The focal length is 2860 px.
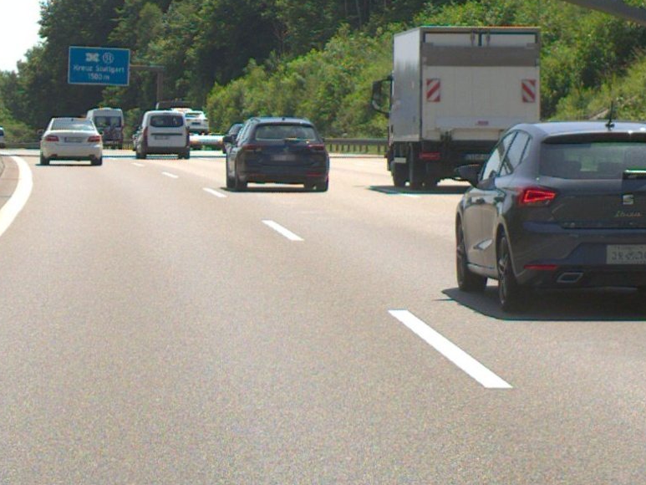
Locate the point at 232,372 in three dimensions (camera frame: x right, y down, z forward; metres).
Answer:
(-0.52, 0.74, 16.50)

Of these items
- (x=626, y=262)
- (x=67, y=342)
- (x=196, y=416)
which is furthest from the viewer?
(x=626, y=262)

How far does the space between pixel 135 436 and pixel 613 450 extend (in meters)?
2.19

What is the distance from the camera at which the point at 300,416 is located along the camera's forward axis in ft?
46.7

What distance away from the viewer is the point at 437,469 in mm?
12158

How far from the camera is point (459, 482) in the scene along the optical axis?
11.8m

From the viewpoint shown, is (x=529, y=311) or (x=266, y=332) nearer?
(x=266, y=332)

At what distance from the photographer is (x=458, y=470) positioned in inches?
478

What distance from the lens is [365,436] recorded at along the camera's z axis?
13337mm

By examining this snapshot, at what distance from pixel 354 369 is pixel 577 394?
5.82ft

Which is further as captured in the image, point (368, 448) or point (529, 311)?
point (529, 311)

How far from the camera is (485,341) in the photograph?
18746mm

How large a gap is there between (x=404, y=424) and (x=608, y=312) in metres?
7.88

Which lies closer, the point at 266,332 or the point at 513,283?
the point at 266,332

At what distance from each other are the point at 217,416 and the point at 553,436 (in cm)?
179

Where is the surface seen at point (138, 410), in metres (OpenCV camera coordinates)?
(-0.93, 0.84, 14.45)

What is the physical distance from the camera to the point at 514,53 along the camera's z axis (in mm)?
54482

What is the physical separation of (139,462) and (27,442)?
952 mm

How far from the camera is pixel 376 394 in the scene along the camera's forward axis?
15.4 metres

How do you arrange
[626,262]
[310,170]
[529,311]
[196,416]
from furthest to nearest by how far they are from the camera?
1. [310,170]
2. [529,311]
3. [626,262]
4. [196,416]

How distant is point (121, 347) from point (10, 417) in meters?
4.19

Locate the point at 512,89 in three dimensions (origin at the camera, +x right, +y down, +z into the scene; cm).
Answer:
(361, -289, 5453)

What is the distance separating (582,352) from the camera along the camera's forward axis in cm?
1810
